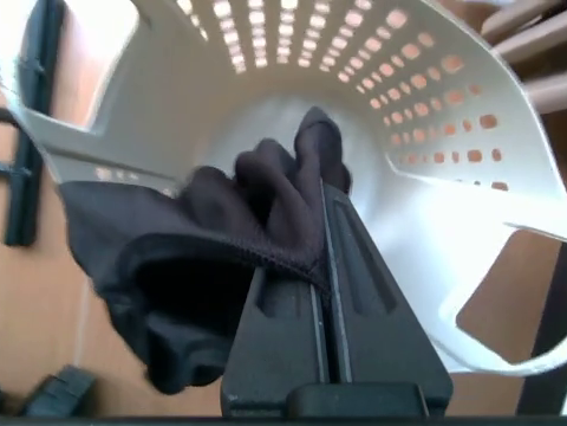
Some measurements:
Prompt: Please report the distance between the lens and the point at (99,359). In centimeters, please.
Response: 66.8 centimeters.

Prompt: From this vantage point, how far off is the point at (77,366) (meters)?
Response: The point at (77,366) sits about 0.666 meters away.

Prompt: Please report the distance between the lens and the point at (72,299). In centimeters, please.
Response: The depth is 66.0 centimeters.

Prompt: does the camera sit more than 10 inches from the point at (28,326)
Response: Yes.

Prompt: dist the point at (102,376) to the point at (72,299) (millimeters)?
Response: The distance is about 146 millimeters.

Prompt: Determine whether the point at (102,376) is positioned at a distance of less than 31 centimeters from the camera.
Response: No.

